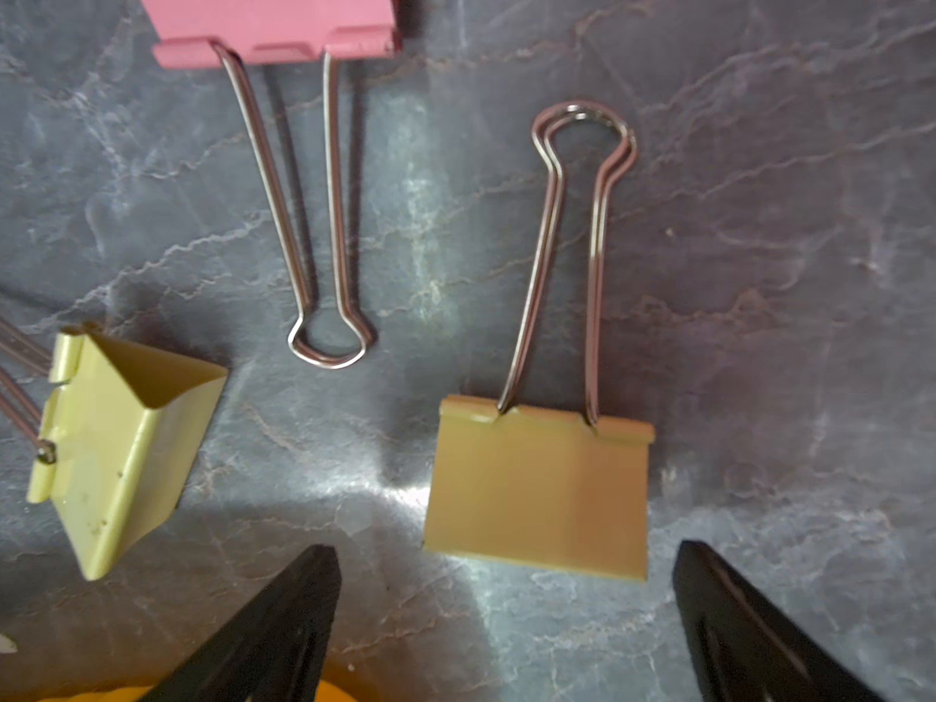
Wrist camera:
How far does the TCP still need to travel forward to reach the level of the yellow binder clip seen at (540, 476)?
About 0.6 cm
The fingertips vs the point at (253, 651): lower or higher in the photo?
Higher
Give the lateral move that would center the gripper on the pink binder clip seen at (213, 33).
Left by 6.1 cm
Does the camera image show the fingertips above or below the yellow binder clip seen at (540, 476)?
Below
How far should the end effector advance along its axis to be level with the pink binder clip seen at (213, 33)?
About 3.8 cm
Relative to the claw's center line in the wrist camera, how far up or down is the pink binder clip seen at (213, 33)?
Up by 10.6 cm
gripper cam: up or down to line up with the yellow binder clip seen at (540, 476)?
Up
